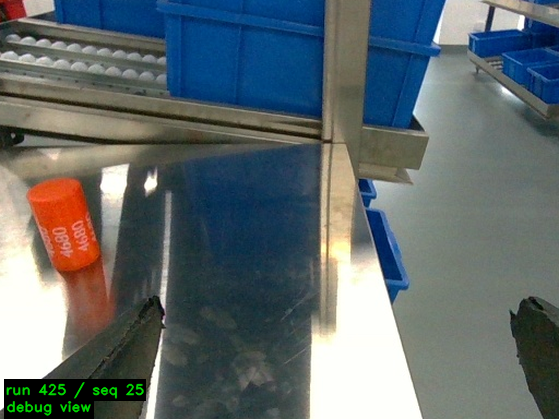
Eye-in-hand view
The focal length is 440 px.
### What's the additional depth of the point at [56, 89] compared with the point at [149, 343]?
About 0.660 m.

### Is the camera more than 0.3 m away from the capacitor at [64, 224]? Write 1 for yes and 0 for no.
1

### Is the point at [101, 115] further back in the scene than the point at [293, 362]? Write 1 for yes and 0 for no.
1

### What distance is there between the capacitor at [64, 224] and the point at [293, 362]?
About 0.250 m.

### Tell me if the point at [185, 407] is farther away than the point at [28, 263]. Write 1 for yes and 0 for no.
0

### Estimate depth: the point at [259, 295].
About 0.411 m.

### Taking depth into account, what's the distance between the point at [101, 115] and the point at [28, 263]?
About 0.357 m.

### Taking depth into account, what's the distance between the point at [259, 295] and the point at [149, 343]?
About 0.322 m.

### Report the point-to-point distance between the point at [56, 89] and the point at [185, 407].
About 0.643 m.

